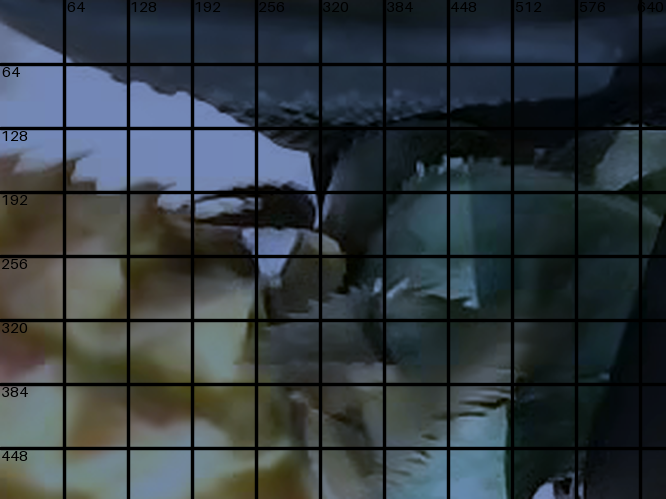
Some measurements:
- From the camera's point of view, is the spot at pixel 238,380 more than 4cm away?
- Yes.
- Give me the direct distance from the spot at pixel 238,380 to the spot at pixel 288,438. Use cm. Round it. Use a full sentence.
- The actual distance between the spot at pixel 238,380 and the spot at pixel 288,438 is close to 1cm.
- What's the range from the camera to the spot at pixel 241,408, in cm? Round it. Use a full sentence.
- The z-distance from the camera to the spot at pixel 241,408 is 10cm.
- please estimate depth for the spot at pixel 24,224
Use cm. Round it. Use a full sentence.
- From the look of it, the spot at pixel 24,224 is 11cm from the camera.
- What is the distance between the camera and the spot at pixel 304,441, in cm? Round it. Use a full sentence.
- The range from the camera to the spot at pixel 304,441 is 10cm.
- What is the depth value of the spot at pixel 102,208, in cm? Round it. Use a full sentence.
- The spot at pixel 102,208 lies at roughly 11cm from the camera.
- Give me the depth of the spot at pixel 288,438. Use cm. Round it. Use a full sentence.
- The spot at pixel 288,438 appears at a camera distance of 10cm.
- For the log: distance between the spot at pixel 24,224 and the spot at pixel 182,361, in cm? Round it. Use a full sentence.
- The direct distance between the spot at pixel 24,224 and the spot at pixel 182,361 works out to 3cm.
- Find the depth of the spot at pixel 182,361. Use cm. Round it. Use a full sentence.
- Looking through the camera, the spot at pixel 182,361 is about 10cm away.
